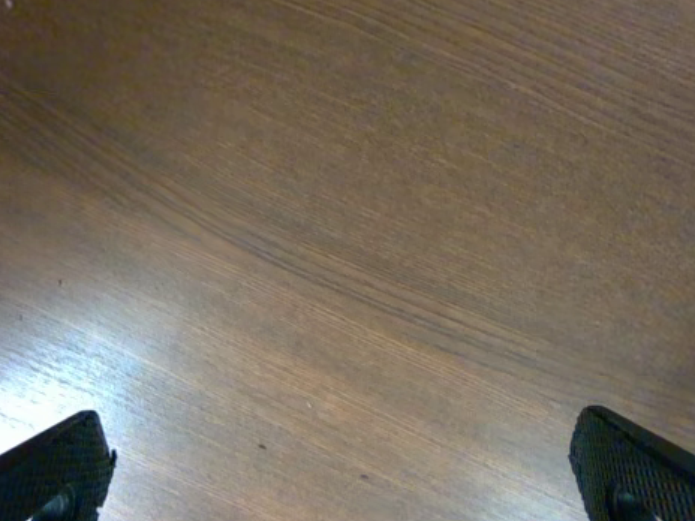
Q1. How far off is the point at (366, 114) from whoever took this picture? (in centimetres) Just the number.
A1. 32.2

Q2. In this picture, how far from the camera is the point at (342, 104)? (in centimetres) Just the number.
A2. 32.4

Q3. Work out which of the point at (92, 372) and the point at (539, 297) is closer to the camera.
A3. point at (539, 297)

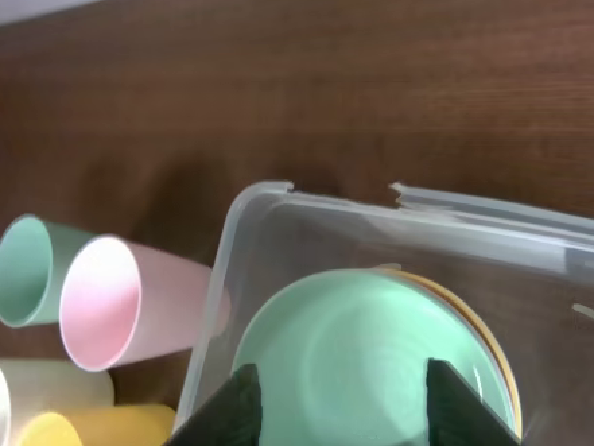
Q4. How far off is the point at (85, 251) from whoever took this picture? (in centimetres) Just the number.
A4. 28.0

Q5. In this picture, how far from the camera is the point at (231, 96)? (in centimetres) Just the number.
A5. 35.7

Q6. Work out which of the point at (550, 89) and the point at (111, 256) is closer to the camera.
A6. point at (550, 89)

